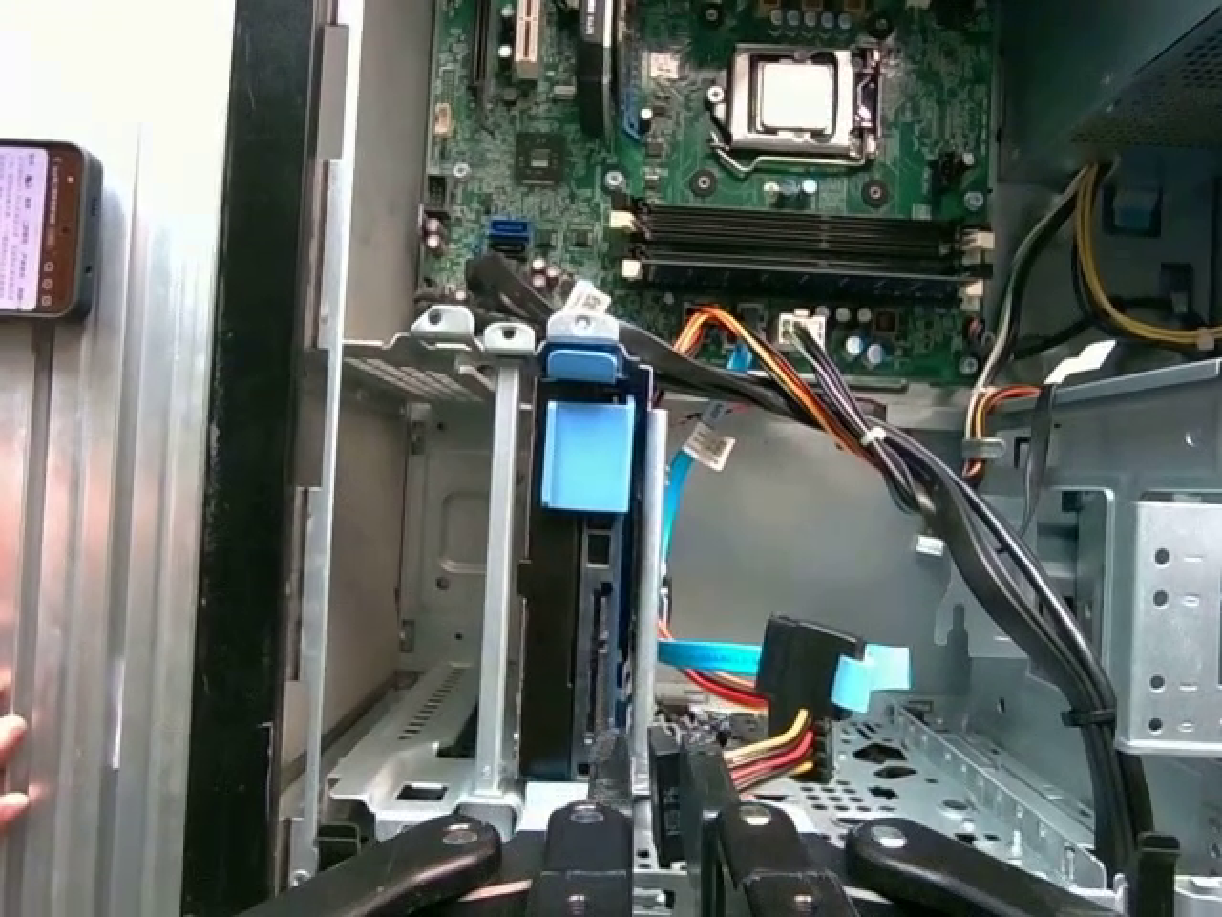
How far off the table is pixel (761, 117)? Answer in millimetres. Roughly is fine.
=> Its height is 16 millimeters.
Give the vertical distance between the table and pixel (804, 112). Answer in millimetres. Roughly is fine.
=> Its height is 16 millimeters.
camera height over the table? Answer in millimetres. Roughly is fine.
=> It's 337 millimeters up.
